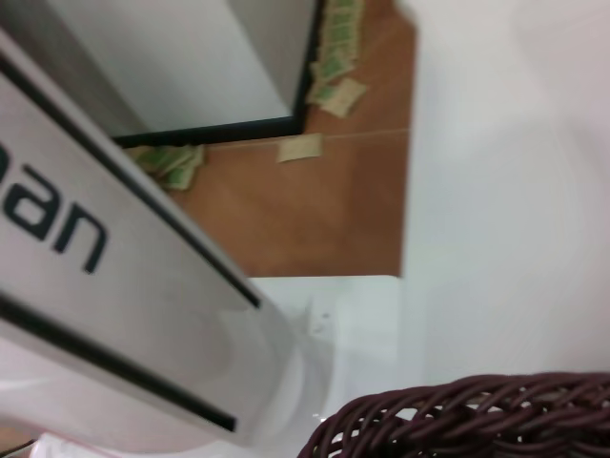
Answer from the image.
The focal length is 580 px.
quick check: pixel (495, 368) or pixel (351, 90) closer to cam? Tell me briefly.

Pixel (495, 368) is nearer the lens.

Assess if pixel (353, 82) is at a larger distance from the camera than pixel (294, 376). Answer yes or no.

yes

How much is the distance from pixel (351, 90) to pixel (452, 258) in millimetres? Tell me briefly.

I'd say 577 mm.

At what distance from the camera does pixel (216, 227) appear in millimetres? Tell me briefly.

834 mm or so.

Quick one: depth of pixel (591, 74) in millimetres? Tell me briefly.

Roughly 372 mm from the viewpoint.

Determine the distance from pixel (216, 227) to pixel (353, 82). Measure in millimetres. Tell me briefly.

It's about 302 mm.

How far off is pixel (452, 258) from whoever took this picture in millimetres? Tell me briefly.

Looks like 346 mm.

